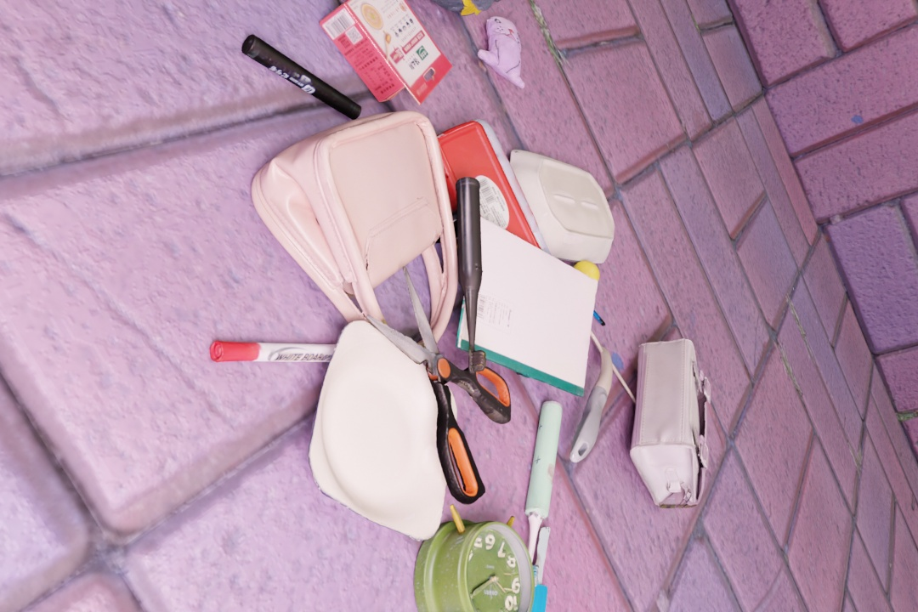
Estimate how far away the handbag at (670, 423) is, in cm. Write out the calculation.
Edge pixels: (673, 340), (667, 508)
Real span across the line of sight ≈ 23.7 cm
Span in the image = sqrt((673 - 667)^2 + (508 - 340)^2) = 168 px
Focal length ≈ 780 px
Distance = focal length * real span / span in the image = 780 * 23.7 / 168 = 110.0 cm
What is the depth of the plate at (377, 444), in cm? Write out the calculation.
Edge pixels: (374, 327), (376, 523)
Real span across the line of sight ≈ 17.2 cm
Span in the image = sqrt((376 - 374)^2 + (523 - 327)^2) = 196 px
Distance = focal length * real span / span in the image = 780 * 17.2 / 196 = 68.4 cm
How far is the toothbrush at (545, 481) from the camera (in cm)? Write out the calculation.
Edge pixels: (556, 401), (536, 583)
Real span across the line of sight ≈ 20.3 cm
Span in the image = sqrt((556 - 536)^2 + (583 - 401)^2) = 183 px
Distance = focal length * real span / span in the image = 780 * 20.3 / 183 = 86.5 cm
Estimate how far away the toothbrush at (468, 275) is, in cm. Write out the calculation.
Edge pixels: (467, 176), (472, 375)
Real span across the line of sight ≈ 20.1 cm
Span in the image = sqrt((472 - 467)^2 + (375 - 176)^2) = 199 px
Distance = focal length * real span / span in the image = 780 * 20.1 / 199 = 78.8 cm
